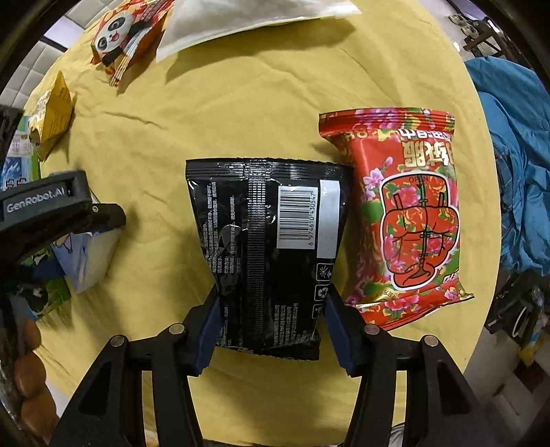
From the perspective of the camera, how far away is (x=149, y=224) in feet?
0.407

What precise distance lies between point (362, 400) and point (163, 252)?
134 mm

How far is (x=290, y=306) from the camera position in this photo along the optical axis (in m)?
0.095

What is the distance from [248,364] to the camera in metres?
0.138

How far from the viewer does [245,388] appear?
0.144m

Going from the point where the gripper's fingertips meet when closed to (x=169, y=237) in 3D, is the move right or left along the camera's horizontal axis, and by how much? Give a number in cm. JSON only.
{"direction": "left", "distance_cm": 6.8}

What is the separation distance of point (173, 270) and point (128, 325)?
0.258ft

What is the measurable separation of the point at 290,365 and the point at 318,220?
0.114m

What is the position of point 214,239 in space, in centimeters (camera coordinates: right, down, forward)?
(-2.5, 0.2, 8.7)

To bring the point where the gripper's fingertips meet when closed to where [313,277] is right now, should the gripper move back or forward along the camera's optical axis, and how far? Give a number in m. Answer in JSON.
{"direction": "back", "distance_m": 0.037}

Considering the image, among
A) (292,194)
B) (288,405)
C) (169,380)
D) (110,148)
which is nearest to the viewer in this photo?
(169,380)

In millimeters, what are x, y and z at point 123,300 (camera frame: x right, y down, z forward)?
(-121, 54, 132)

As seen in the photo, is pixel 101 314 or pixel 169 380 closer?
pixel 169 380

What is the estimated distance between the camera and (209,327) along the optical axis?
0.080m

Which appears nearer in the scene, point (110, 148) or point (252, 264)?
point (252, 264)

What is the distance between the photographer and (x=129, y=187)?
122mm

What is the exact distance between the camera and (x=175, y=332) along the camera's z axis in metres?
0.070

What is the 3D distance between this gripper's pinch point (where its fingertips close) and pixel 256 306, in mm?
34

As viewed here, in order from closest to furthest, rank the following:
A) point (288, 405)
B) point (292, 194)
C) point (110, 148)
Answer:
point (292, 194) < point (110, 148) < point (288, 405)

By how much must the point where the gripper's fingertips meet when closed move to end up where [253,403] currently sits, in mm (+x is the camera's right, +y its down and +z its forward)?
(-19, 120, 18)

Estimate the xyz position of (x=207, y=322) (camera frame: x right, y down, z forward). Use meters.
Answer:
(-0.028, 0.038, 0.081)

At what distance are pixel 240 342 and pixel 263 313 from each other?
2.3 centimetres

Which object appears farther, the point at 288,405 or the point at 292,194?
the point at 288,405

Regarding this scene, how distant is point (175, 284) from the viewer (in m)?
0.128

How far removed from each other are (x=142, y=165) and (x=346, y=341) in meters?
0.156

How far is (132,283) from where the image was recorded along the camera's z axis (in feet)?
0.424

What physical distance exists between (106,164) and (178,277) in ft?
0.361
